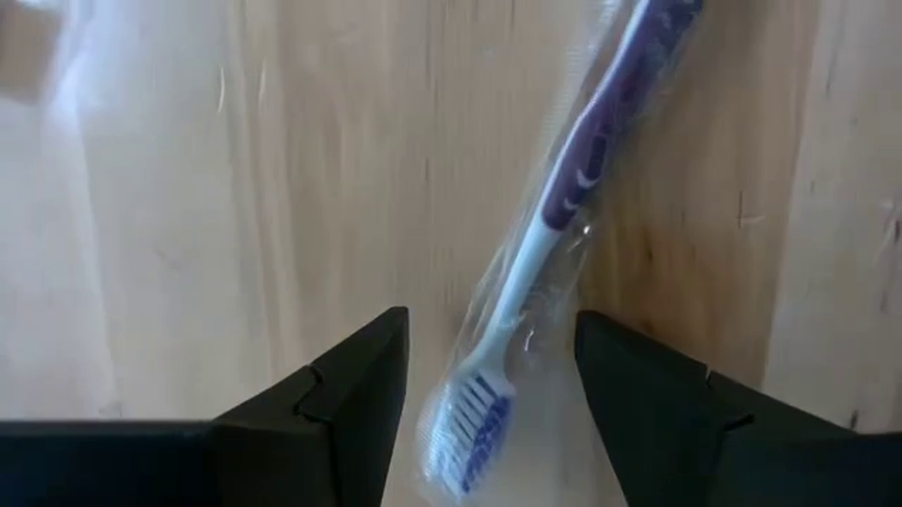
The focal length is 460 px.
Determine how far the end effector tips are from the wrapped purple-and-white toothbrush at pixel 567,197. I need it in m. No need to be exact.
0.04
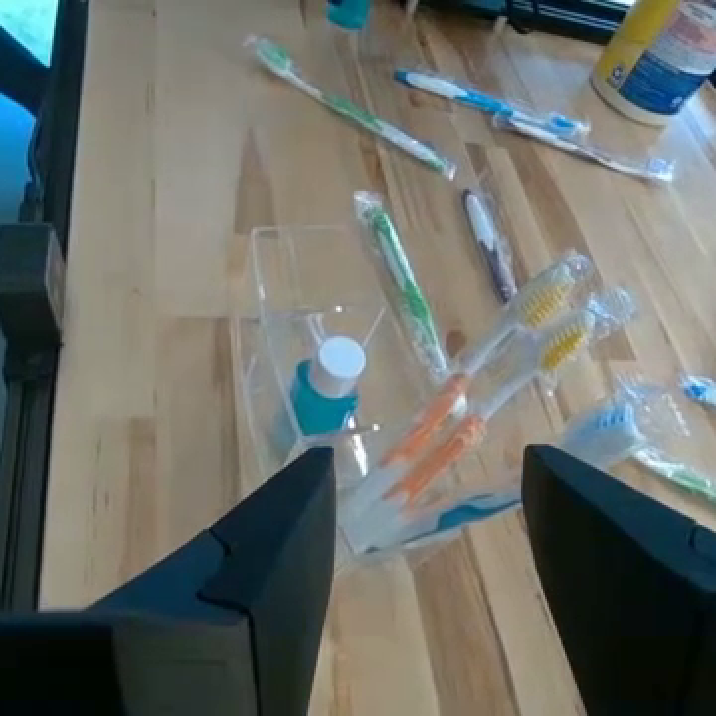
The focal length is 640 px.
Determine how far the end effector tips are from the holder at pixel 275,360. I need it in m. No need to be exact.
0.30
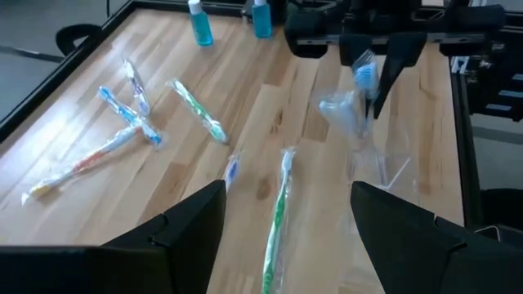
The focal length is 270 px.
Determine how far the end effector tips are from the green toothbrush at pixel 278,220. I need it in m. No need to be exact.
0.24
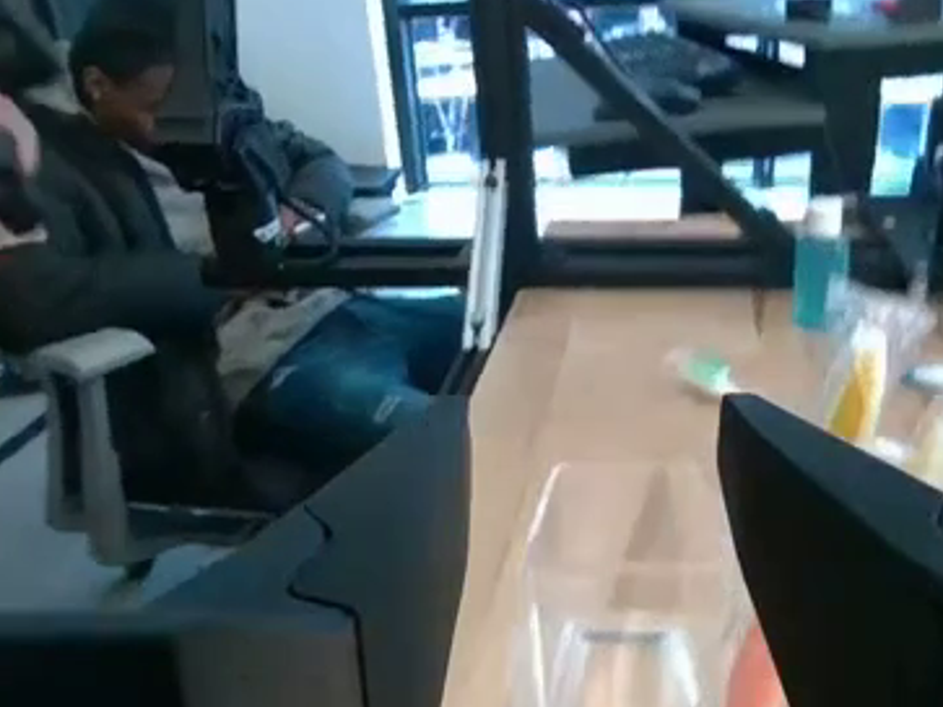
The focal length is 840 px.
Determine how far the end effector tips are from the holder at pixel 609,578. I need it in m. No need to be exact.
0.29
